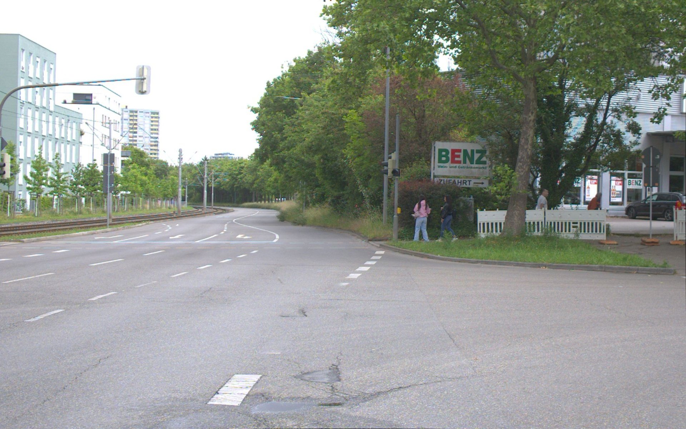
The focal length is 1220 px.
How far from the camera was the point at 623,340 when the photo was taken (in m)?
13.4

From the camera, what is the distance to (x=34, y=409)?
8.57 metres

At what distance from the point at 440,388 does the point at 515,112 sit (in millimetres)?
33433

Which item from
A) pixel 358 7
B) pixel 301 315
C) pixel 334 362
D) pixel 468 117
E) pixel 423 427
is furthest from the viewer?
pixel 468 117

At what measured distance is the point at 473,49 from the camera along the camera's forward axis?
120 ft

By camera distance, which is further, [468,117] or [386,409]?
[468,117]

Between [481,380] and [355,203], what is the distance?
57585 millimetres

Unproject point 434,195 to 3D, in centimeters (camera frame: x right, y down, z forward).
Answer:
(313, -49, 4086)

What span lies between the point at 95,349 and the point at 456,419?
4918 mm

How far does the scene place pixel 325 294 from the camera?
19.4 m

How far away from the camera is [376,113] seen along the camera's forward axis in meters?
49.9

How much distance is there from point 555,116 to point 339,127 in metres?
13.7

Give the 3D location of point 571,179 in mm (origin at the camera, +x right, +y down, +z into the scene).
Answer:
(8166, -1067, 43359)

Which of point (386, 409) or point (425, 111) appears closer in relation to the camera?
point (386, 409)

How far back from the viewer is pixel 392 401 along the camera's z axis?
9.21 metres

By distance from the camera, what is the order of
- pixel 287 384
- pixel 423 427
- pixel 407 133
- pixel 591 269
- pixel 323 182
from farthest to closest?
pixel 323 182 → pixel 407 133 → pixel 591 269 → pixel 287 384 → pixel 423 427

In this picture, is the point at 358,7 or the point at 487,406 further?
the point at 358,7

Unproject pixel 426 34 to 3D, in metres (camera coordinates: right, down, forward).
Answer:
(2.69, -5.45, 38.27)

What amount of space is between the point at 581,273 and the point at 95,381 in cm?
1819

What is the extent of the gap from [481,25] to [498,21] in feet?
1.90

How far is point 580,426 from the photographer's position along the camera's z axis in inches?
327

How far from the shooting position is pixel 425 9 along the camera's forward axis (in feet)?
118

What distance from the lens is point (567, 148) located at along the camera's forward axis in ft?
142
